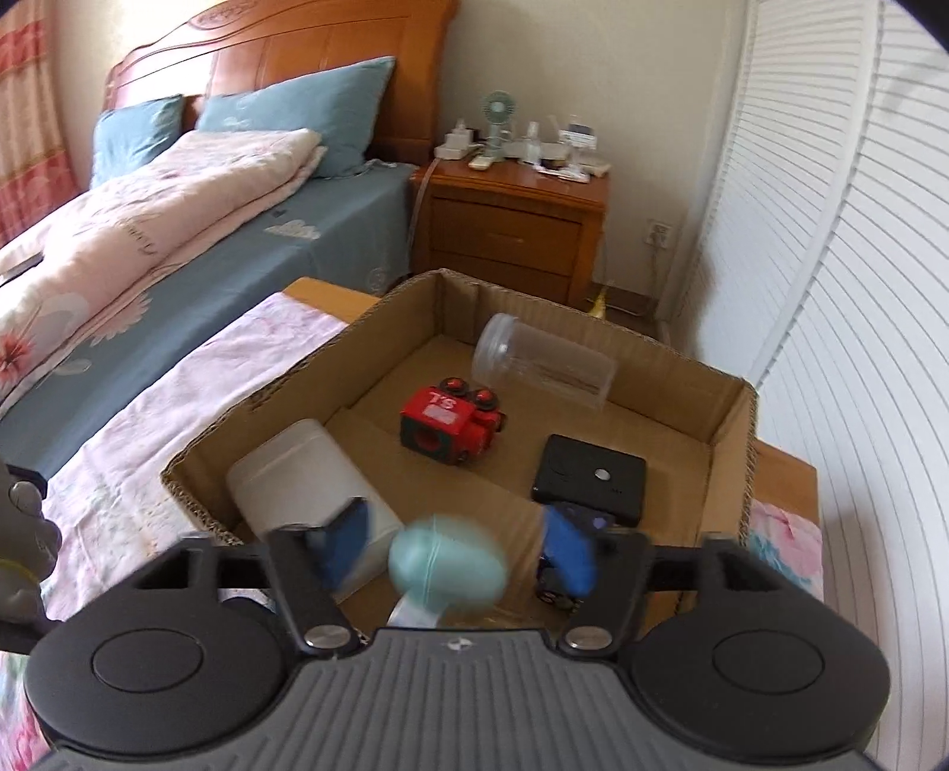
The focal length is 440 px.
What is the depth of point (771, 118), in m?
0.616
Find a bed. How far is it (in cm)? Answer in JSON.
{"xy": [177, 236], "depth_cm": 65.6}
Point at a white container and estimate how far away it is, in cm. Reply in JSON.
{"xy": [309, 474], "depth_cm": 20.8}
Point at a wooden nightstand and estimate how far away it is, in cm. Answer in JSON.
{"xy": [509, 219], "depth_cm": 98.7}
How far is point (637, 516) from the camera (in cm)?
23.3
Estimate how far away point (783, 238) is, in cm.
59.0
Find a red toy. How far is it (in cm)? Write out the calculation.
Location: (453, 429)
Edges: (405, 404), (495, 435)
Apparent size = sqrt((495 - 405)**2 + (435 - 404)**2) = 95 px
Real size ~ 5.8 cm
Distance = focal length * real size / apparent size = 440 * 5.8 / 95 = 26.9 cm
